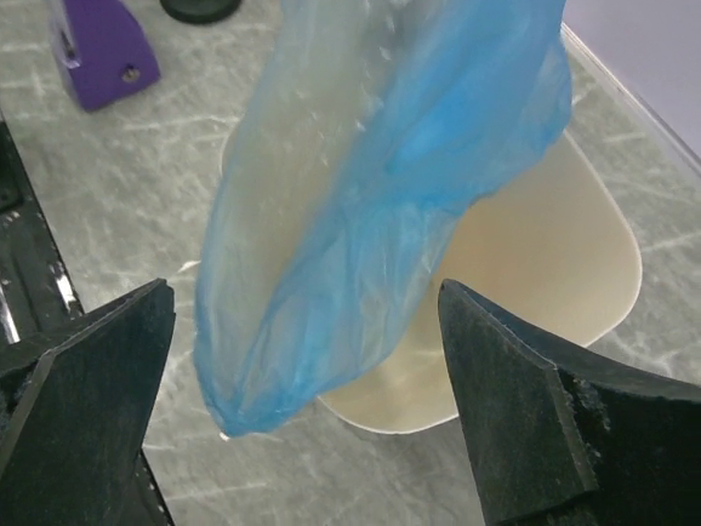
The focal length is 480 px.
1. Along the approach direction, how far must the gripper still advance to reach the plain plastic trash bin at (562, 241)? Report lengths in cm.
11.3 centimetres.
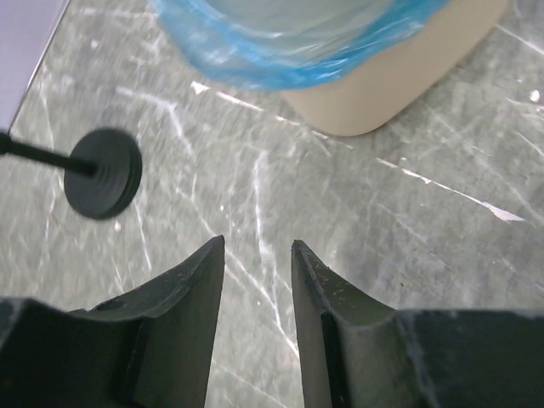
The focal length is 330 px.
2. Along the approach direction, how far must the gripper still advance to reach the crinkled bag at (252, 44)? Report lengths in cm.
7.1 centimetres.
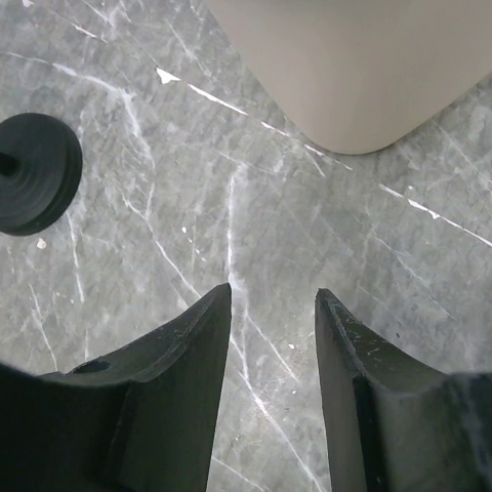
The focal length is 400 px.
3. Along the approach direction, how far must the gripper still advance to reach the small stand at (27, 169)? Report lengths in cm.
18.0 centimetres.
